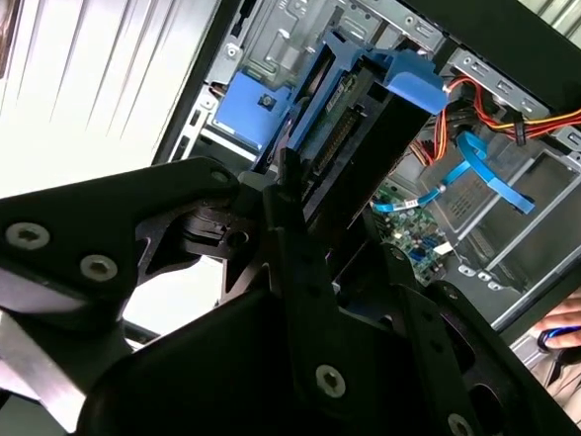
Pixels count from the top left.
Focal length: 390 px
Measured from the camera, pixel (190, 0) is 391 mm away.
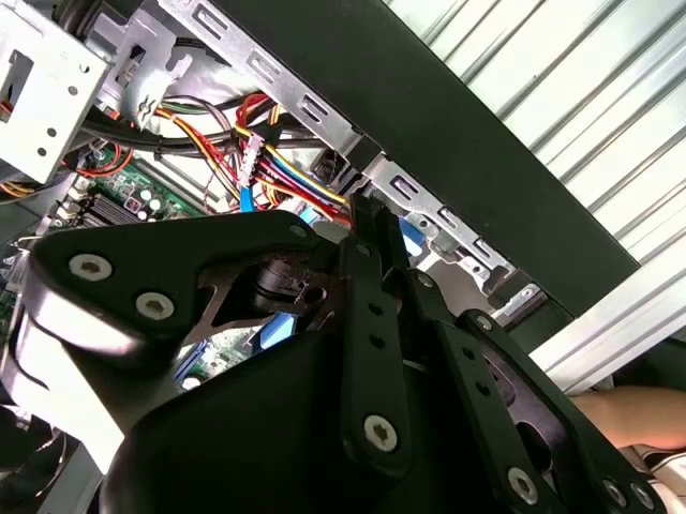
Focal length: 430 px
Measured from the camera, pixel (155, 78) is 250 mm away.
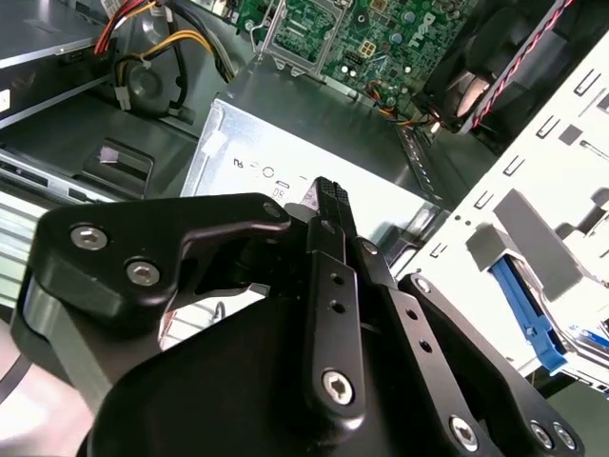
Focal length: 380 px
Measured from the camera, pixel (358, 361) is 69 mm away.
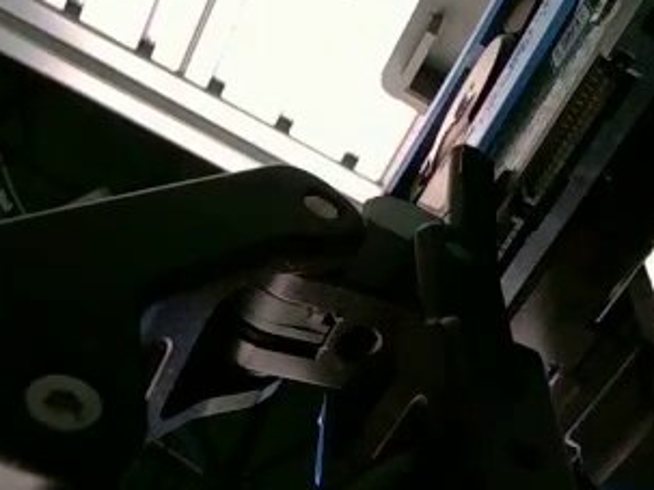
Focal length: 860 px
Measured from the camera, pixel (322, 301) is 110 mm away.
